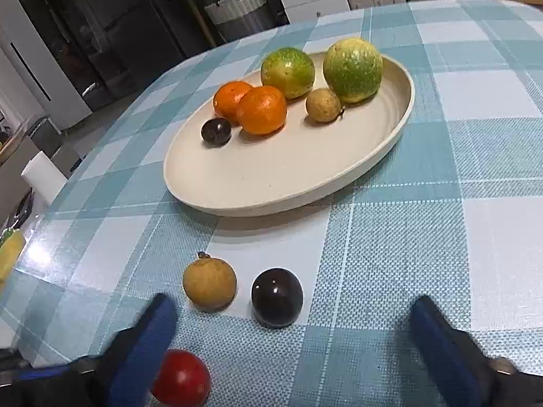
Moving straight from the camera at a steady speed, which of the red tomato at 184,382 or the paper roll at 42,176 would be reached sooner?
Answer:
the red tomato
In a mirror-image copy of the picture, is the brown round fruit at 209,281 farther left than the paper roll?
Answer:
yes
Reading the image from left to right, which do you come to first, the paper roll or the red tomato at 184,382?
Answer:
the paper roll
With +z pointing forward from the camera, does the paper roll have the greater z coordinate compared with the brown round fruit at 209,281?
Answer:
yes
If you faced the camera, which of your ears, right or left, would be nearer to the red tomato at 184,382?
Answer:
right
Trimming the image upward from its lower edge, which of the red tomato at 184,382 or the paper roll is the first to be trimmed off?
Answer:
the red tomato
